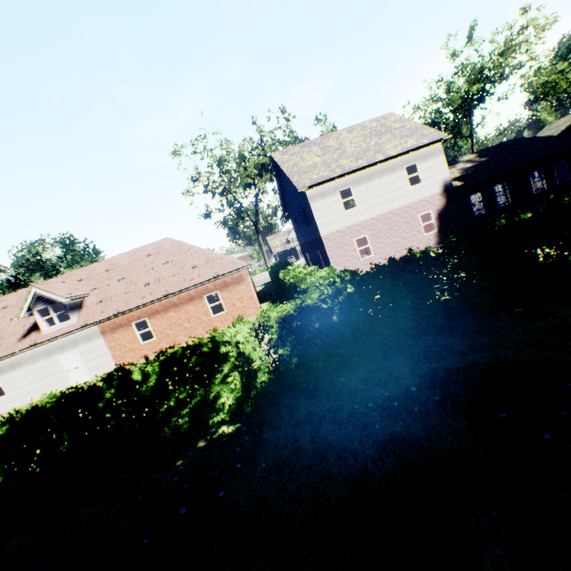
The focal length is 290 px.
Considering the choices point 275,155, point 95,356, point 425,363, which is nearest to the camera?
point 425,363

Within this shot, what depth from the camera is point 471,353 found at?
629 cm

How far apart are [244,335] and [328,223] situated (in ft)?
48.0

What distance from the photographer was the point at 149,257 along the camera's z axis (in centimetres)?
2216

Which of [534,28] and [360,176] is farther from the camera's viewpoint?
[534,28]

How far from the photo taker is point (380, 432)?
5012 millimetres

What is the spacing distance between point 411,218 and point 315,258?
315 inches

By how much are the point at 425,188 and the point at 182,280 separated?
18140 mm

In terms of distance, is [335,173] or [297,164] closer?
[335,173]

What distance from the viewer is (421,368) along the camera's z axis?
21.2 ft

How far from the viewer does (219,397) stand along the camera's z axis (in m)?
6.77

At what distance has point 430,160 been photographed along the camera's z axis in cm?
2008

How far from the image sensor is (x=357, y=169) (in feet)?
62.8

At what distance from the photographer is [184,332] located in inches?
762

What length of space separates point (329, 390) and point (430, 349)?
271 centimetres

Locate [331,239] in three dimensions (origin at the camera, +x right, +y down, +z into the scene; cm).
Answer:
(319, -319, 1984)

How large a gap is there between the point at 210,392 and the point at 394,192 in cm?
1868

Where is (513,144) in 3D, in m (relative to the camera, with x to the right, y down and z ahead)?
(19.24, -11.93, 24.09)

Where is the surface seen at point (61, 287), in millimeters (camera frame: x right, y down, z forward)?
(-15142, 151, 19266)

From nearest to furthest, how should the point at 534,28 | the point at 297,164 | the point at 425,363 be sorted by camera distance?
the point at 425,363, the point at 297,164, the point at 534,28

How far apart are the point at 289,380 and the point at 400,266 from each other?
4.21 m

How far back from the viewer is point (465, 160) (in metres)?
24.3

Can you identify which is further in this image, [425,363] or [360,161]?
[360,161]
